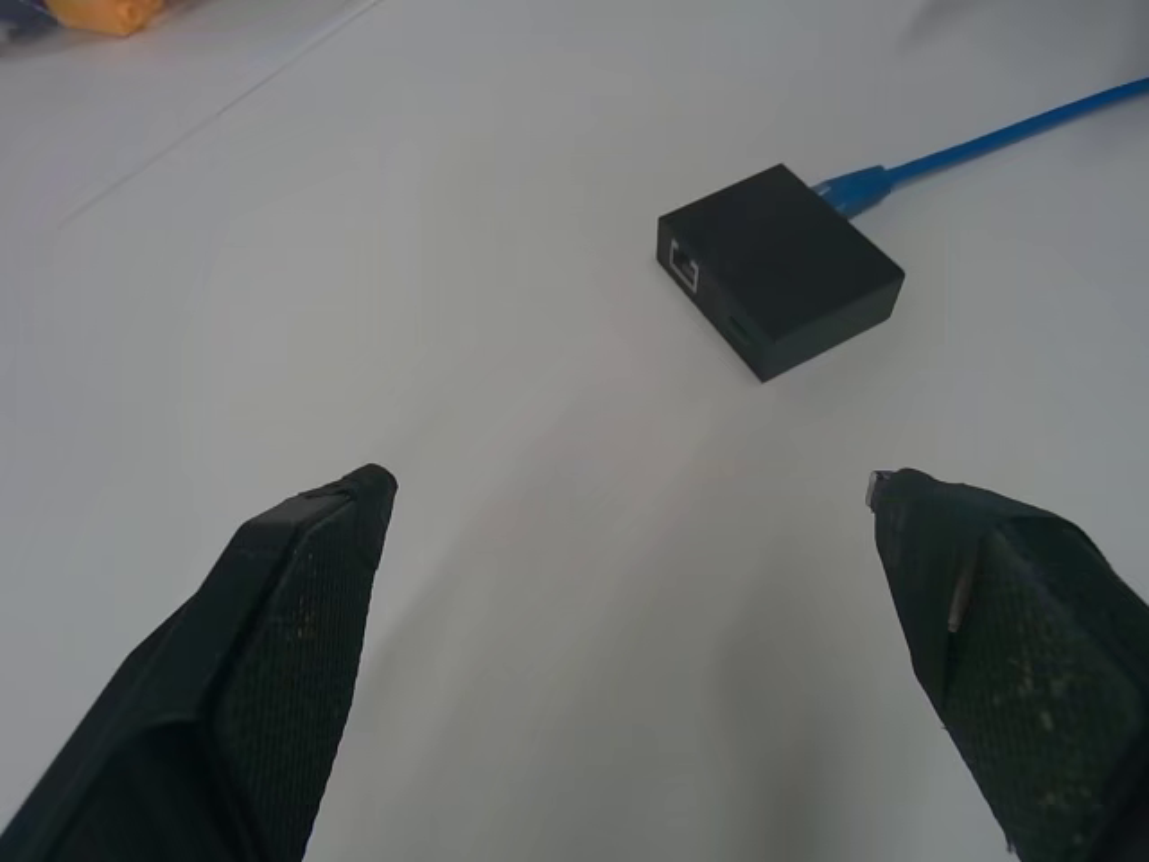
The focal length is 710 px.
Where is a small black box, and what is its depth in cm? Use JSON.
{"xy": [787, 279], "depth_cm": 18.8}
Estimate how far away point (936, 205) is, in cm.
22.1
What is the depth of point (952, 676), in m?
0.08
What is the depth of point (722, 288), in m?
0.19
